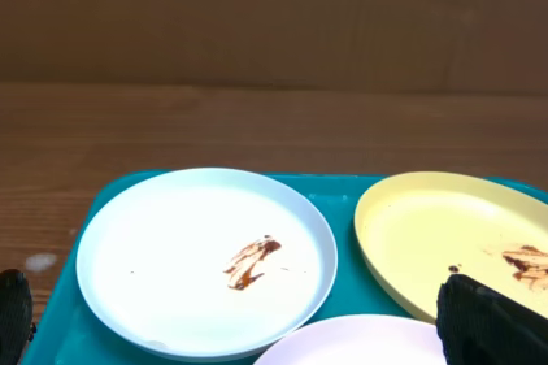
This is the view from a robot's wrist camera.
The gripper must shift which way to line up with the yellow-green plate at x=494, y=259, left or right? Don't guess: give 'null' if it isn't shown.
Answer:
Right.
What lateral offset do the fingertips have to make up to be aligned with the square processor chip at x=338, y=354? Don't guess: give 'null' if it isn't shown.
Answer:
null
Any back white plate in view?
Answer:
Yes.
